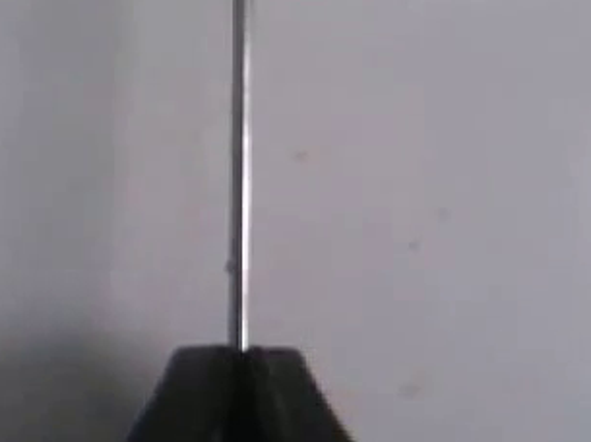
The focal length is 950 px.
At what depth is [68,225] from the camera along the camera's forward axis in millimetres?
125

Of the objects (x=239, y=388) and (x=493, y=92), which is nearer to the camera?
(x=239, y=388)

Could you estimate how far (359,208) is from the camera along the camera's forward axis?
0.138 meters

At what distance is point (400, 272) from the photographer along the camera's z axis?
0.140 metres

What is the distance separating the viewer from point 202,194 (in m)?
0.130

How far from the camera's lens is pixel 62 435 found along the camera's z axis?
126 mm

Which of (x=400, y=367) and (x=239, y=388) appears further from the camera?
(x=400, y=367)

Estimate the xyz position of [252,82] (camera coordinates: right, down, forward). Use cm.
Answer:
(-0.6, -1.9, 13.1)

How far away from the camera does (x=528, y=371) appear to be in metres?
0.148

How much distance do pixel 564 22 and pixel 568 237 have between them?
0.107ft

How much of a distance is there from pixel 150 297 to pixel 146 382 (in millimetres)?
11

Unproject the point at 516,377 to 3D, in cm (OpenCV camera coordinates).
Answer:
(3.3, 2.3, 14.7)

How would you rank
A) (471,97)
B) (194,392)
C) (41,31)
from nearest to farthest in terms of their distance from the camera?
1. (194,392)
2. (41,31)
3. (471,97)

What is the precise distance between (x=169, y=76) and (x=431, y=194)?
0.139 ft

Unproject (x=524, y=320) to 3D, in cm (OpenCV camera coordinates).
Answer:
(3.4, 1.5, 14.7)

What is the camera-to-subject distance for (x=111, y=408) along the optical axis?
0.128m

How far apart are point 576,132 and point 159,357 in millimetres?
71

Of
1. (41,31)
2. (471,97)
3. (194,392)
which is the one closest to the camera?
(194,392)

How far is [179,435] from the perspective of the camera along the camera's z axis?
9.3 centimetres

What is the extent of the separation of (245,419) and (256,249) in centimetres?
3.3

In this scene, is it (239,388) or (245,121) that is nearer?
(239,388)

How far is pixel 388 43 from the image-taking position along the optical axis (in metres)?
0.138
